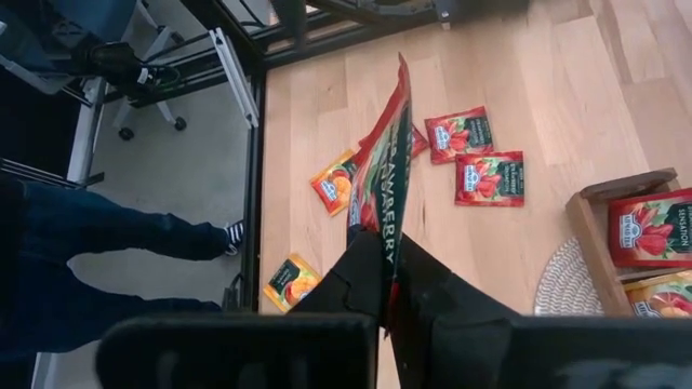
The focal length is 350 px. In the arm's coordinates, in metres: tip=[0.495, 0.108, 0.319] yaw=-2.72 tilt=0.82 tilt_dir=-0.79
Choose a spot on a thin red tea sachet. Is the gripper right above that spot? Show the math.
Thin red tea sachet: pixel (650, 219)
Where the gripper would land: (457, 315)
Offset right in the image ~ 0.180 m
Offset up in the image ~ 0.074 m
Image right, in the arm's axes = (cos(yaw), sin(yaw)) = (cos(-2.72), sin(-2.72)) = (-0.912, -0.409)
Image up, in the arm's axes = (-sin(yaw), cos(yaw)) = (0.409, -0.912)
Move = offset right * image right + offset up * image up = 0.180 * (-0.912, -0.409) + 0.074 * (0.409, -0.912) = (-0.134, -0.141) m
New position = tip + move = (0.495, 0.108) + (-0.134, -0.141) = (0.361, -0.033) m
Distance to move = sqrt((-0.134)**2 + (-0.141)**2) = 0.195 m
Lined up (within 0.02 m)? 0.195 >= 0.02, so no
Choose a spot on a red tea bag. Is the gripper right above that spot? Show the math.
Red tea bag: pixel (489, 172)
Where the gripper would land: (457, 315)
Offset right in the image ~ 0.056 m
Offset up in the image ~ 0.160 m
Image right, in the arm's axes = (cos(yaw), sin(yaw)) = (cos(-2.72), sin(-2.72)) = (-0.912, -0.409)
Image up, in the arm's axes = (-sin(yaw), cos(yaw)) = (0.409, -0.912)
Move = offset right * image right + offset up * image up = 0.056 * (-0.912, -0.409) + 0.160 * (0.409, -0.912) = (0.014, -0.169) m
New position = tip + move = (0.495, 0.108) + (0.014, -0.169) = (0.509, -0.061) m
Distance to move = sqrt(0.014**2 + (-0.169)**2) = 0.170 m
Lined up (within 0.02 m)? 0.170 >= 0.02, so no
